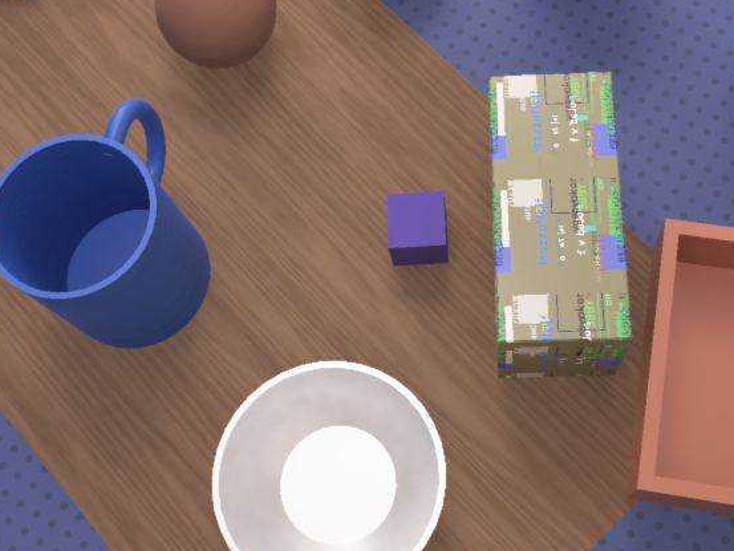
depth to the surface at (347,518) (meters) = 0.53
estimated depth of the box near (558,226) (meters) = 0.48
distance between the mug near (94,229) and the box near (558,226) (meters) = 0.26
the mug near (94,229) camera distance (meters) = 0.59
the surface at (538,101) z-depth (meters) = 0.50
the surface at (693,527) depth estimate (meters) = 0.51
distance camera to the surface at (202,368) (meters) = 0.56
